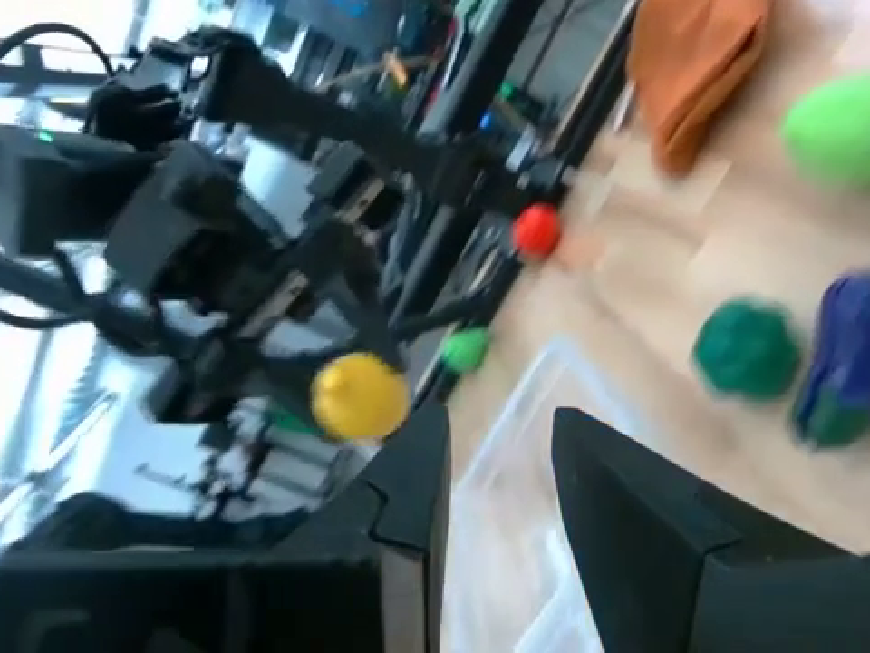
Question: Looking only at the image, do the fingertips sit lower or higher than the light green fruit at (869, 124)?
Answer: Lower

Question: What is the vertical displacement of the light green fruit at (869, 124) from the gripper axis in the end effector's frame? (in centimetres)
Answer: Up: 5.1 cm

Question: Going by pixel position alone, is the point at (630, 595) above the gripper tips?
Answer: No

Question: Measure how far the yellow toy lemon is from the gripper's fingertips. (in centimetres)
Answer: 17.1 cm

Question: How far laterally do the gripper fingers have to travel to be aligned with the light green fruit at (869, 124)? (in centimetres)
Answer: Right: 18.0 cm

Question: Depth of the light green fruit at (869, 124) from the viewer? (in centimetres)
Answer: 25.5 cm

